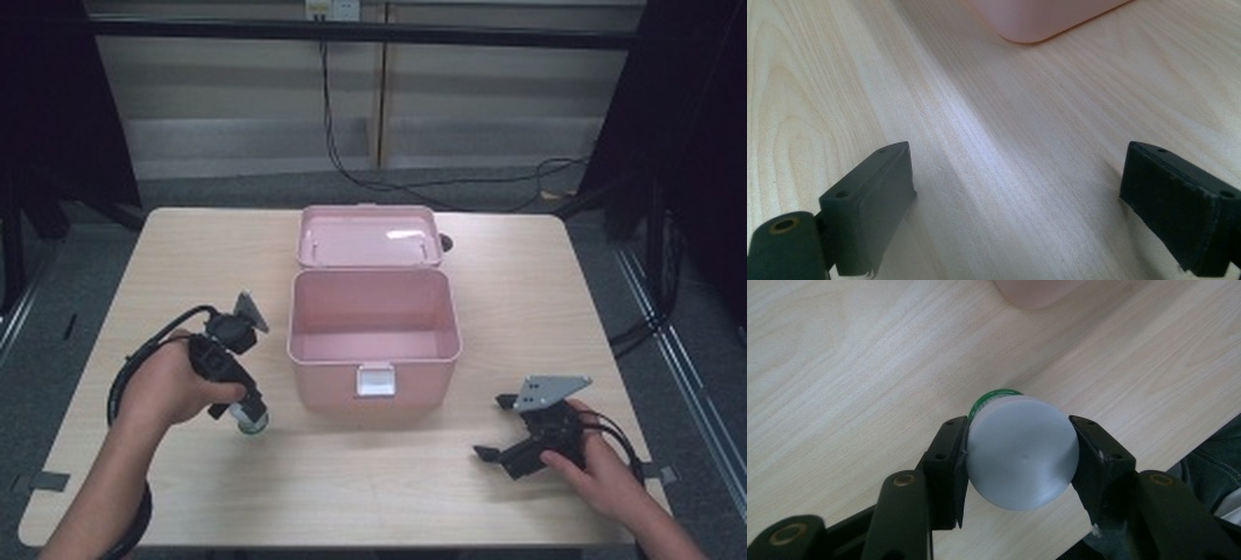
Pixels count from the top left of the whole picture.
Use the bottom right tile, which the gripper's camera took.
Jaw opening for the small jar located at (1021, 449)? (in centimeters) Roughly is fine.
4

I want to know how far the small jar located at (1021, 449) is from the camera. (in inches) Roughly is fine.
3

